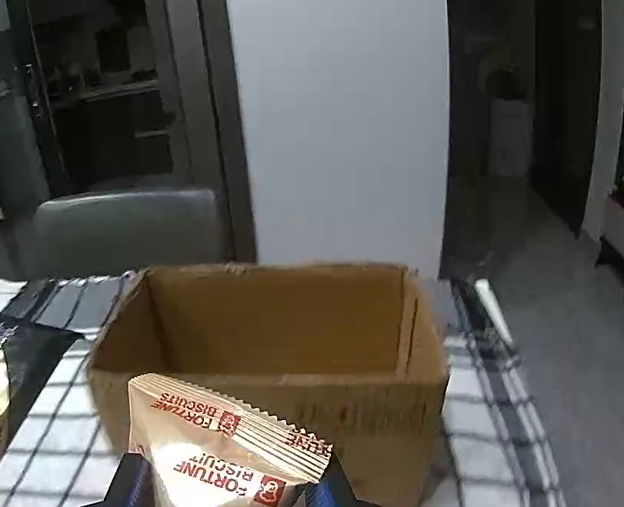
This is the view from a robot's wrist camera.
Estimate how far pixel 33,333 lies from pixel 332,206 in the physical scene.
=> roughly 135.2 centimetres
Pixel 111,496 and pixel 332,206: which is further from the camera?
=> pixel 332,206
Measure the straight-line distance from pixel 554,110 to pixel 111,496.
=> roughly 337.6 centimetres
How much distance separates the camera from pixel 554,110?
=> roughly 280.8 centimetres
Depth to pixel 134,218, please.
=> roughly 74.3 centimetres
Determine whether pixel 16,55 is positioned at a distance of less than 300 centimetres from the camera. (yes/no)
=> yes
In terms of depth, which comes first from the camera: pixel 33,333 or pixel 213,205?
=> pixel 33,333
